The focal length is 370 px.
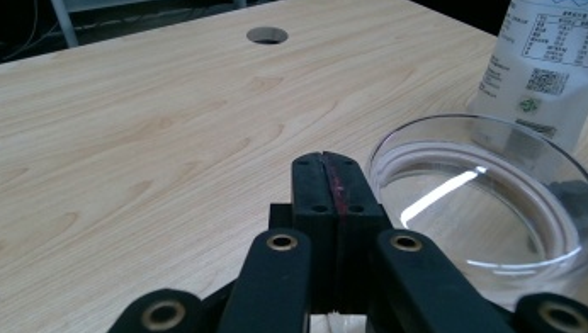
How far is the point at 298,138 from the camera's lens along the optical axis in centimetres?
30.5

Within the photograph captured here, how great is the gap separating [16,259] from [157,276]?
0.084 meters

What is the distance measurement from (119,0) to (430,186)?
1630 millimetres

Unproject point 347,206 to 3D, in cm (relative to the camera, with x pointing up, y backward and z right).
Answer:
(-0.9, -8.3, 1.2)

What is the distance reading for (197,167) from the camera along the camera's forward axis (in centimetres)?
27.4

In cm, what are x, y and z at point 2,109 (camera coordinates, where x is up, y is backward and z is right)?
(4.9, -30.8, -25.0)

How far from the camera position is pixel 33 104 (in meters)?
0.315

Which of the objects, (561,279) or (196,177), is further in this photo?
(196,177)

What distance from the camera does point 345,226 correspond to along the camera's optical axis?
0.261ft

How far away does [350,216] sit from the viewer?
79 millimetres

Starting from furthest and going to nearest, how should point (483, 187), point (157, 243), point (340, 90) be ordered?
point (340, 90)
point (157, 243)
point (483, 187)

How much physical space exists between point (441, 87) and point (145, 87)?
11.51 inches

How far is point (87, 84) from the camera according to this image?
1.121ft

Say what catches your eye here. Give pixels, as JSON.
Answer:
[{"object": "jar", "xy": [488, 206]}]

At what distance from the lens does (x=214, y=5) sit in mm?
1653

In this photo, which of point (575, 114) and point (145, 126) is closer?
point (575, 114)

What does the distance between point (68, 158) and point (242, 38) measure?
24.1 cm

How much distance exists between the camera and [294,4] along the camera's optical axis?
51.4cm
